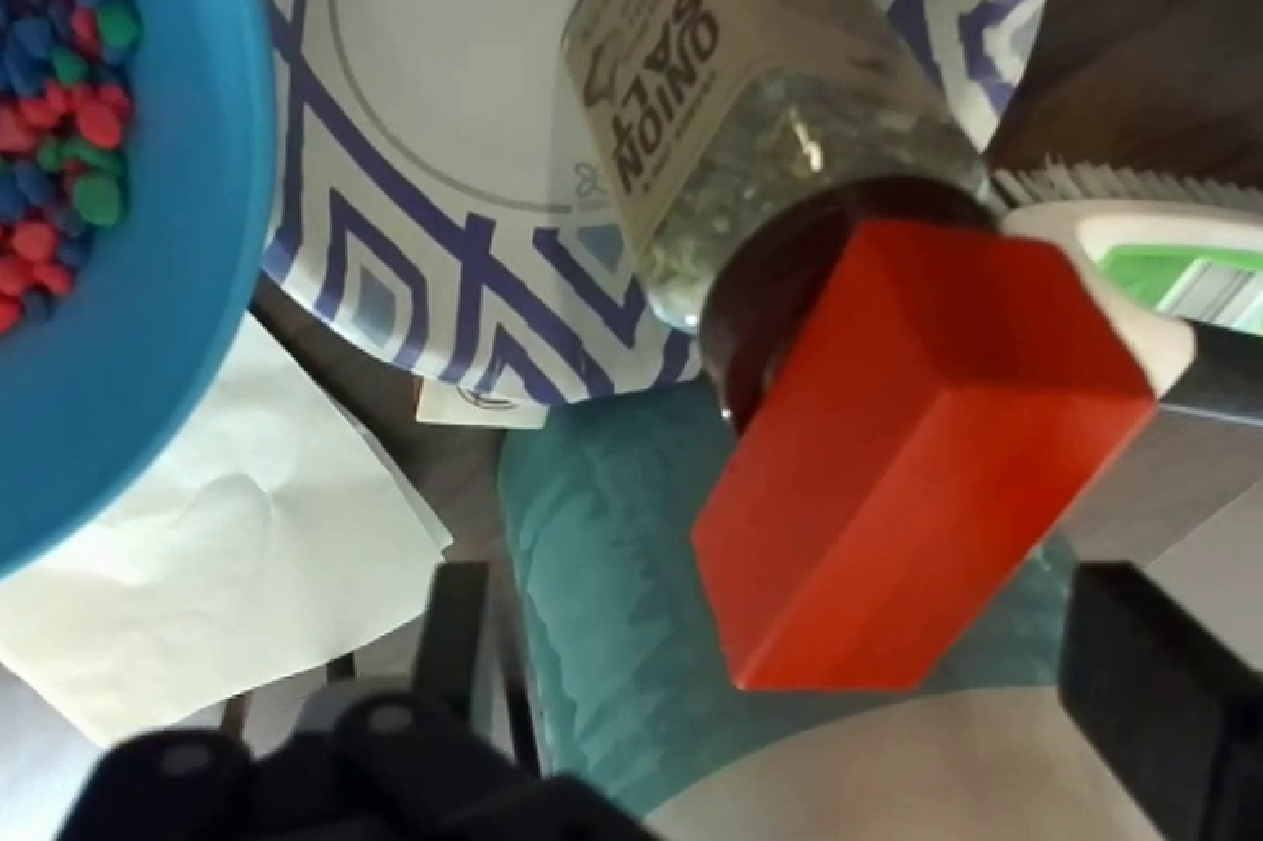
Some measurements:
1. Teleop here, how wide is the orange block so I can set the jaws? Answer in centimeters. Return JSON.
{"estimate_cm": 3.8}
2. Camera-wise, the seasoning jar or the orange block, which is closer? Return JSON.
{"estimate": "orange block"}
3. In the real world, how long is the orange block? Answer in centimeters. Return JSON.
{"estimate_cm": 6.7}
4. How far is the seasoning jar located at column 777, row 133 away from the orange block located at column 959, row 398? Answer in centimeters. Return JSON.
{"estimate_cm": 5.6}
